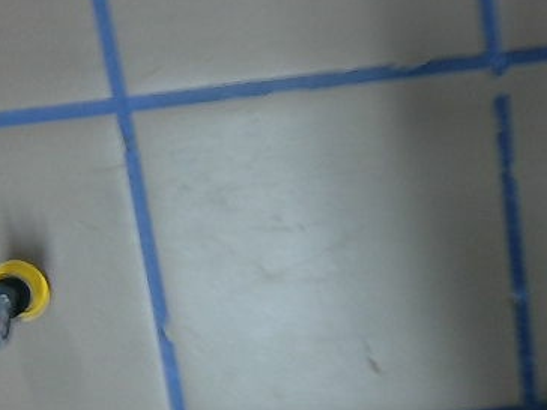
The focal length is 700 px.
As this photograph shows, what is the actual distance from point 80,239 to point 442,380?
268 mm

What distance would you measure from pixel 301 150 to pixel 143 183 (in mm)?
107

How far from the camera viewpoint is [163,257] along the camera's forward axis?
489 mm

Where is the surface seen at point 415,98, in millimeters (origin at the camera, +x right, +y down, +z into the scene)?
(90, -68, 441)

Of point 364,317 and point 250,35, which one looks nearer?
point 250,35

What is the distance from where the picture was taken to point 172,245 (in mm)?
486

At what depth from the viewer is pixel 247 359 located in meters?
0.50

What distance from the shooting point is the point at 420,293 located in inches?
18.60

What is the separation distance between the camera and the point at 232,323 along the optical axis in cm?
49.4

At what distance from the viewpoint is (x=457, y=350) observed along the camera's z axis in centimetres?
47.9

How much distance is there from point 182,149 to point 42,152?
0.09m

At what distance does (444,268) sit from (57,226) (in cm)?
26.2

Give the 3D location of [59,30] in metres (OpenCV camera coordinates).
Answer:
(-0.134, -0.110, 0.459)

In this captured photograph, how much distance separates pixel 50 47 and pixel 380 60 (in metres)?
0.21

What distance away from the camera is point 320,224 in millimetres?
469

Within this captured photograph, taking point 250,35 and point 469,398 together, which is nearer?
point 250,35

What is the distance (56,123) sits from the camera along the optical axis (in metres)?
0.47

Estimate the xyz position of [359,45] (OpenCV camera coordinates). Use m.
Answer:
(0.054, -0.100, 0.438)

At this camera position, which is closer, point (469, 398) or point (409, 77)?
point (409, 77)

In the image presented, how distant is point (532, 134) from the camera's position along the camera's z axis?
0.44 metres
